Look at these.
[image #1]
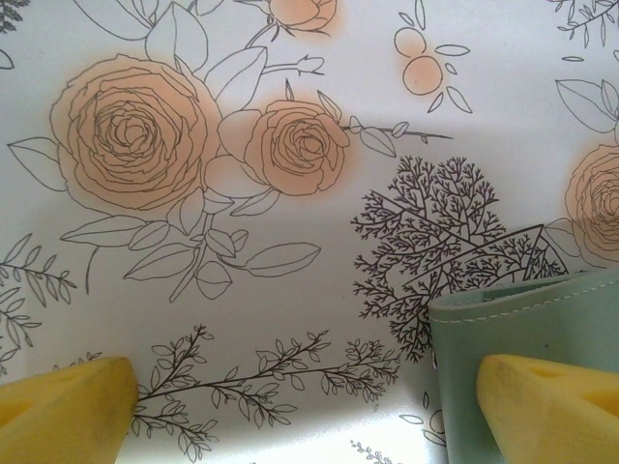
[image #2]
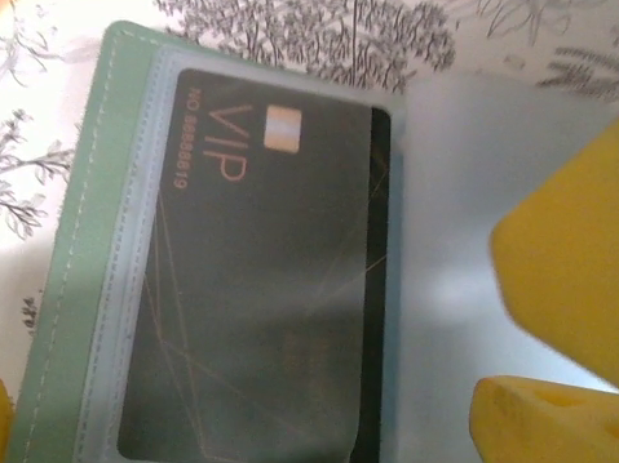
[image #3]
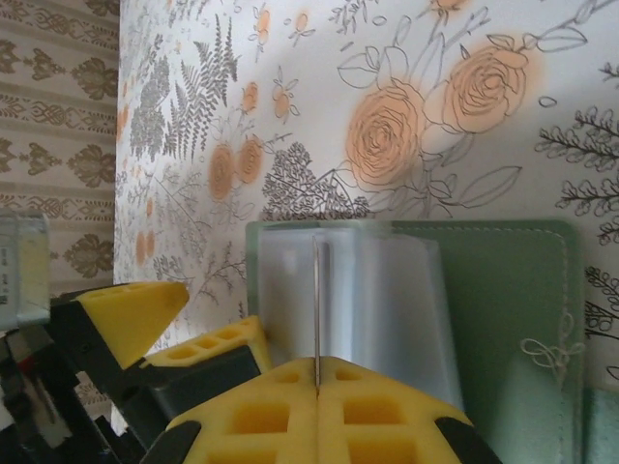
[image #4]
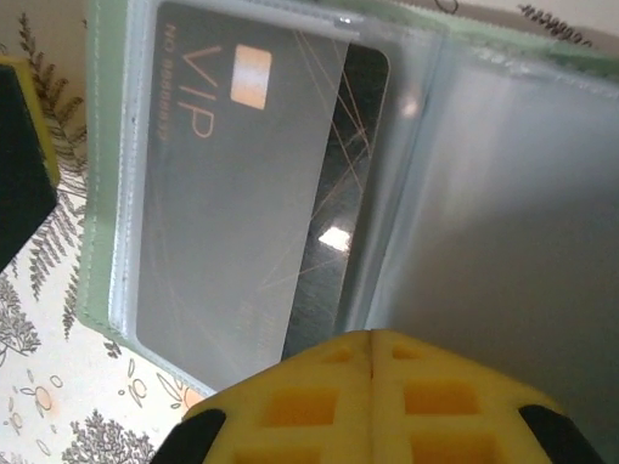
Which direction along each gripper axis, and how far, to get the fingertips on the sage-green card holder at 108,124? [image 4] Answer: Left by 2.8 in, up by 1.2 in, forward by 2.0 in.
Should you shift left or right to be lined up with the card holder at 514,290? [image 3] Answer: Right.
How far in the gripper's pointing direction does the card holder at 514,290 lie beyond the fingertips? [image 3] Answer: Approximately 0.8 in.
